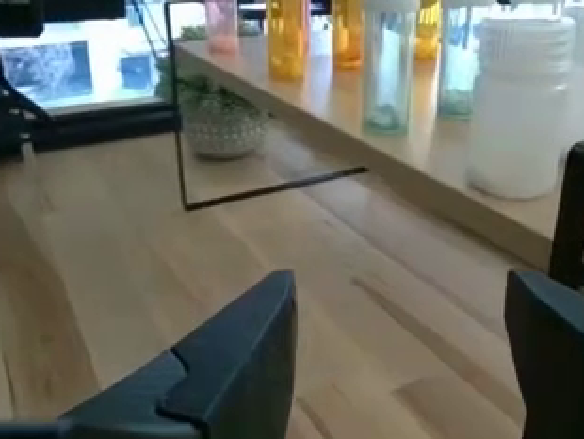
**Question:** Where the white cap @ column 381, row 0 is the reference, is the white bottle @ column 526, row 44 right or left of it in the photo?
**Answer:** right

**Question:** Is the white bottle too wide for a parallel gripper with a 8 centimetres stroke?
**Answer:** nope

